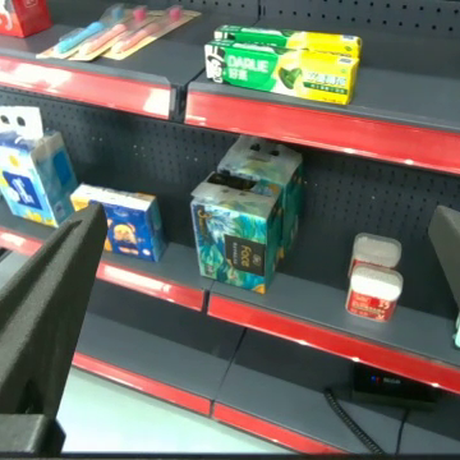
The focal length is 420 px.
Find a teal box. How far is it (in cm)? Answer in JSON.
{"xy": [28, 161], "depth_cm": 76.4}
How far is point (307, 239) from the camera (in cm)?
85.4
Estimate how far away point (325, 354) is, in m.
1.049
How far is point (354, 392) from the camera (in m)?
0.951
